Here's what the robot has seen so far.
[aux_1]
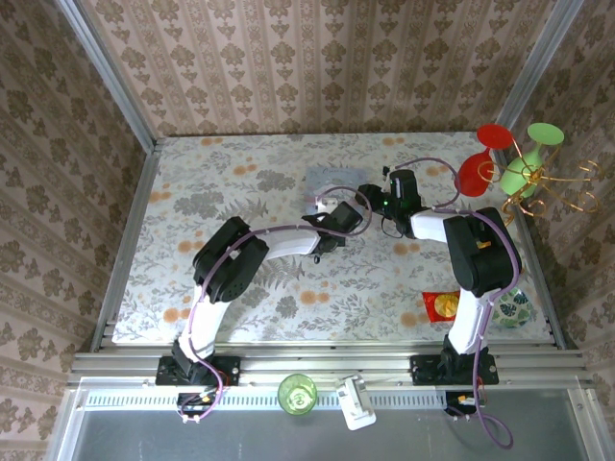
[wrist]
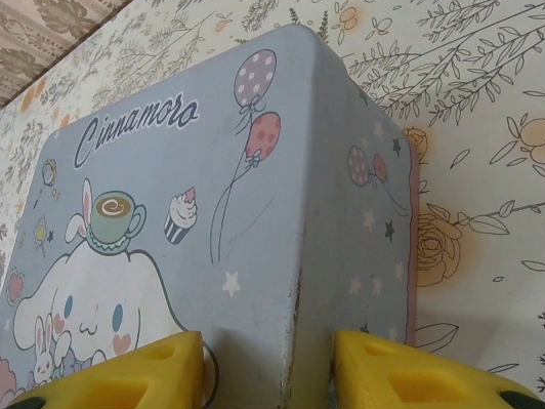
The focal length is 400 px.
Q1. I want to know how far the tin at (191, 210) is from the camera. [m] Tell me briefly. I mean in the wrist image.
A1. 0.109 meters.

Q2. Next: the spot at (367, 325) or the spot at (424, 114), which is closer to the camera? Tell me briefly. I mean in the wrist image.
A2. The spot at (367, 325) is the nearer one.

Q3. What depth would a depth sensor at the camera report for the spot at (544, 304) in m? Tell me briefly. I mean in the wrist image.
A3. Estimated at 0.117 meters.

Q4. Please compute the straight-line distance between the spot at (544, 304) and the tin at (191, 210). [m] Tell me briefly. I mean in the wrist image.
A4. ~0.105 meters

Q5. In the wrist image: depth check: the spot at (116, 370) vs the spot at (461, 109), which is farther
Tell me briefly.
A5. The spot at (461, 109) is further.

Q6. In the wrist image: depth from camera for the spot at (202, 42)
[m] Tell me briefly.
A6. Approximately 0.278 meters.

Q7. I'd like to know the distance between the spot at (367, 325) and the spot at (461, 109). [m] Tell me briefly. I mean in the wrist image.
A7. My estimate is 0.091 meters.

